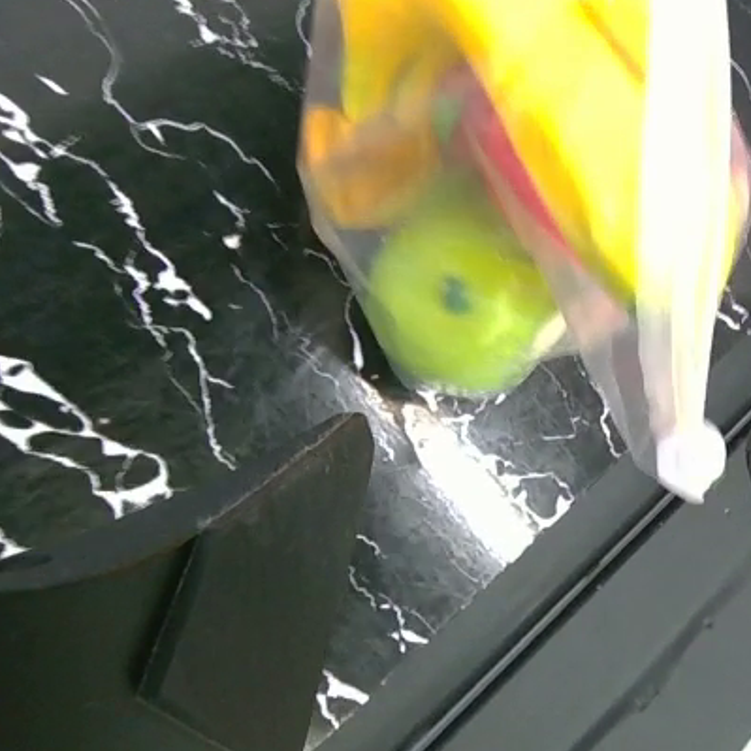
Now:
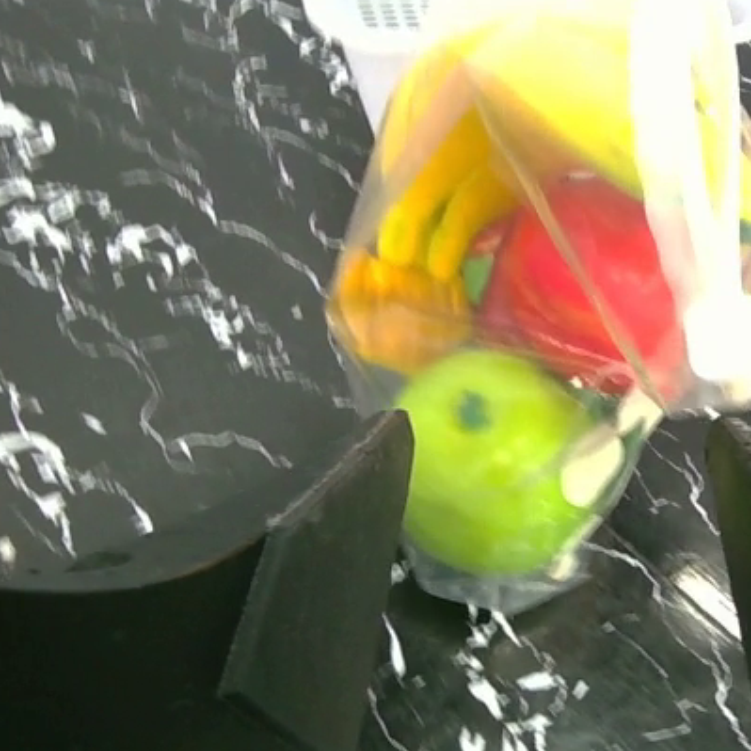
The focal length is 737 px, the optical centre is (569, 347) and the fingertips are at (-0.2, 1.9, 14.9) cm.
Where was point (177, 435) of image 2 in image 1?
[146, 118]
